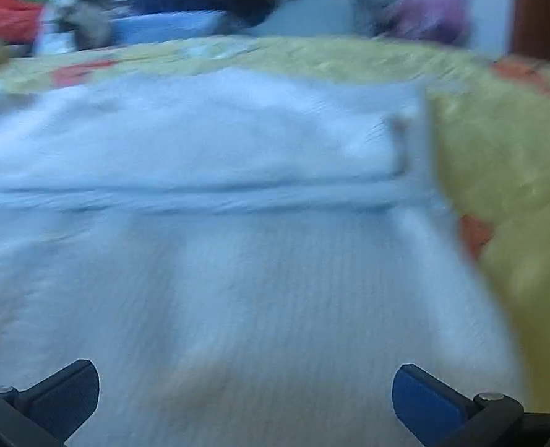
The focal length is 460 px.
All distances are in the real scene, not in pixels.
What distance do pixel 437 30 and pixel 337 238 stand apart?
180.2cm

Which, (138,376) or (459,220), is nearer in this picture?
(138,376)

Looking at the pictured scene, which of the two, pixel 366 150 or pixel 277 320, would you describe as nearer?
pixel 277 320

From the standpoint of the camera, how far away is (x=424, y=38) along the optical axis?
171.5 cm

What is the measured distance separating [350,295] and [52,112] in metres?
0.312

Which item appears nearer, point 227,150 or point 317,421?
point 317,421

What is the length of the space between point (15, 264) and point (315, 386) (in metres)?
0.168

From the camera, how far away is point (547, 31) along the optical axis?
5.716ft

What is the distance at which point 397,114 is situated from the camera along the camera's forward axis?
1.041ft

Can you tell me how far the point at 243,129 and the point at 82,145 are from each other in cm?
11.6

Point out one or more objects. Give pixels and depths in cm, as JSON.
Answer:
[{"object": "white ribbed sweater", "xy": [194, 289], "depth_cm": 20.2}]

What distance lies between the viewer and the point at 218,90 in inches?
16.53

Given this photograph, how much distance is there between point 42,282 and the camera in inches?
8.15

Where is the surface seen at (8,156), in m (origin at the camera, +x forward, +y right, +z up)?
(0.302, -0.197, 0.053)

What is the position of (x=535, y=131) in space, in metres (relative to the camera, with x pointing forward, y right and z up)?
(0.349, 0.225, 0.083)

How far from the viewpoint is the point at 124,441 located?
0.140 meters

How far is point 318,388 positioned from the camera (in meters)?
0.160

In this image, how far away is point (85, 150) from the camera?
0.996 feet
